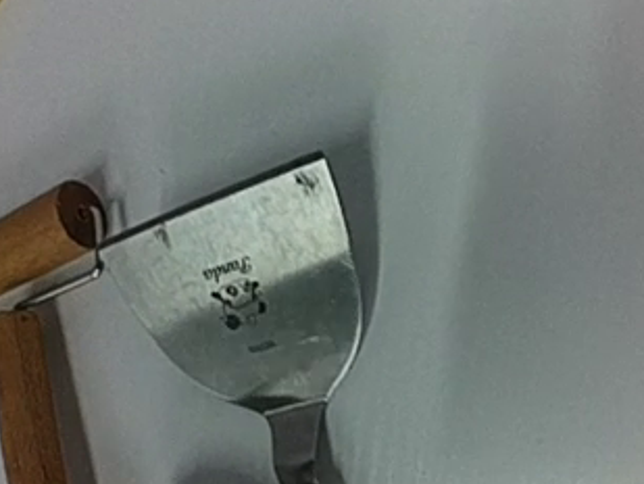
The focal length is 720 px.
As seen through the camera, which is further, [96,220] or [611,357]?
[96,220]

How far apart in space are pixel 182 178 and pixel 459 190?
0.361ft

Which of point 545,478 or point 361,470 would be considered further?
point 361,470

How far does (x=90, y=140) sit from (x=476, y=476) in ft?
0.686

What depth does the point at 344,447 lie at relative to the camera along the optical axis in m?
0.236

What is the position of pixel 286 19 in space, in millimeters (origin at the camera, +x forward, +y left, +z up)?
(266, 15, 84)

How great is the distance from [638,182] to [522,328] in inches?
2.30

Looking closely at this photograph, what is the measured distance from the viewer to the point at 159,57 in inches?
11.45

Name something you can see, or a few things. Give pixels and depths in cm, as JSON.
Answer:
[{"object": "steel scraper", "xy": [249, 305], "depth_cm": 23.7}, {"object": "wooden rolling pin", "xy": [30, 416], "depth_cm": 27.2}]

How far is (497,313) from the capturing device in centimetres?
21.9

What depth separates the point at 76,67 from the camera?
313 millimetres

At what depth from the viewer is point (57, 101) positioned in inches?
12.41

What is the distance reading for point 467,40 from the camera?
9.21 inches

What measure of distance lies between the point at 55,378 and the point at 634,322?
9.20 inches

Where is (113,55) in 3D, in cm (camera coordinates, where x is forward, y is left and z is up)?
(30.3, 9.3, 8.2)

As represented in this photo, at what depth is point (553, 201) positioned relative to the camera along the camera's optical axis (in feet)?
0.707

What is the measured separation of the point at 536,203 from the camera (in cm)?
21.8

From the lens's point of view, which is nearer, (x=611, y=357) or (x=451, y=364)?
(x=611, y=357)
